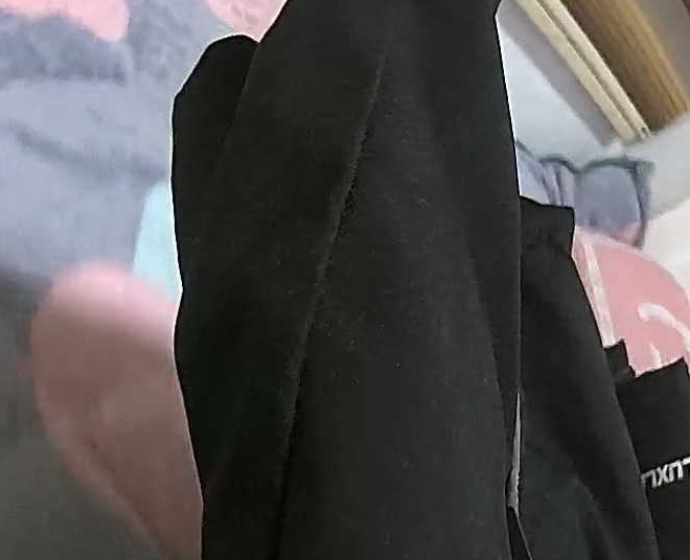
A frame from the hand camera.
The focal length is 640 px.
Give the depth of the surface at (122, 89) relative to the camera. 427mm
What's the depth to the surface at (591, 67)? 1008mm
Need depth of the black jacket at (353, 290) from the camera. 100mm
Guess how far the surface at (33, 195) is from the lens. 311mm
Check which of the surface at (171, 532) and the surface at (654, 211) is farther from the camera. The surface at (654, 211)
